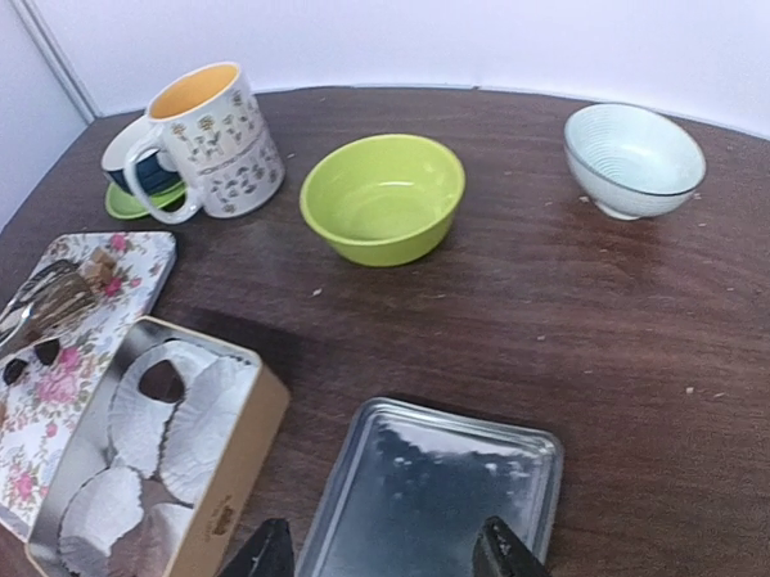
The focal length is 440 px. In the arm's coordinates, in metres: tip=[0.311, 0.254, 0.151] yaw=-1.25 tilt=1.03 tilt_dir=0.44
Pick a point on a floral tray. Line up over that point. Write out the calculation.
Floral tray: pixel (17, 450)
Going straight down, the gripper lands at: (432, 554)
Gap right in the picture ≈ -0.351 m
Gap up in the picture ≈ 0.049 m
Picture right, in the arm's axes = (cos(yaw), sin(yaw)) = (cos(-1.25), sin(-1.25)) = (0.315, -0.949)
Picture up, in the arm's axes = (-sin(yaw), cos(yaw)) = (0.949, 0.315)
Move = gap right · picture right + gap up · picture up = -0.351 · (0.315, -0.949) + 0.049 · (0.949, 0.315) = (-0.064, 0.349) m
New position = tip + move = (0.311, 0.254) + (-0.064, 0.349) = (0.247, 0.603) m
Distance to move = √((-0.064)² + 0.349²) = 0.355 m
Lined up already (within 0.02 m)? 0.355 ≥ 0.02, so no
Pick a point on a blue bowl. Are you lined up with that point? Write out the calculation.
Blue bowl: pixel (157, 174)
Going straight down, the gripper lands at: (432, 554)
Gap right in the picture ≈ -0.232 m
Gap up in the picture ≈ 0.313 m
Picture right, in the arm's axes = (cos(yaw), sin(yaw)) = (cos(-1.25), sin(-1.25)) = (0.315, -0.949)
Picture up, in the arm's axes = (-sin(yaw), cos(yaw)) = (0.949, 0.315)
Move = gap right · picture right + gap up · picture up = -0.232 · (0.315, -0.949) + 0.313 · (0.949, 0.315) = (0.224, 0.319) m
New position = tip + move = (0.311, 0.254) + (0.224, 0.319) = (0.535, 0.573) m
Distance to move = √(0.224² + 0.319²) = 0.390 m
Lined up (within 0.02 m)? 0.390 ≥ 0.02, so no
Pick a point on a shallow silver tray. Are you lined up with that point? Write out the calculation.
Shallow silver tray: pixel (417, 481)
Going straight down, the gripper lands at: (432, 554)
Gap right in the picture ≈ -0.007 m
Gap up in the picture ≈ 0.042 m
Picture right, in the arm's axes = (cos(yaw), sin(yaw)) = (cos(-1.25), sin(-1.25)) = (0.315, -0.949)
Picture up, in the arm's axes = (-sin(yaw), cos(yaw)) = (0.949, 0.315)
Move = gap right · picture right + gap up · picture up = -0.007 · (0.315, -0.949) + 0.042 · (0.949, 0.315) = (0.038, 0.020) m
New position = tip + move = (0.311, 0.254) + (0.038, 0.020) = (0.349, 0.274) m
Distance to move = √(0.038² + 0.020²) = 0.043 m
Lined up (within 0.02 m)? 0.043 ≥ 0.02, so no
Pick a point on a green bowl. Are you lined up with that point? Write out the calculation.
Green bowl: pixel (381, 198)
Going straight down, the gripper lands at: (432, 554)
Gap right in the picture ≈ -0.020 m
Gap up in the picture ≈ 0.254 m
Picture right, in the arm's axes = (cos(yaw), sin(yaw)) = (cos(-1.25), sin(-1.25)) = (0.315, -0.949)
Picture up, in the arm's axes = (-sin(yaw), cos(yaw)) = (0.949, 0.315)
Move = gap right · picture right + gap up · picture up = -0.020 · (0.315, -0.949) + 0.254 · (0.949, 0.315) = (0.235, 0.099) m
New position = tip + move = (0.311, 0.254) + (0.235, 0.099) = (0.546, 0.353) m
Distance to move = √(0.235² + 0.099²) = 0.255 m
Lined up (within 0.02 m)? 0.255 ≥ 0.02, so no
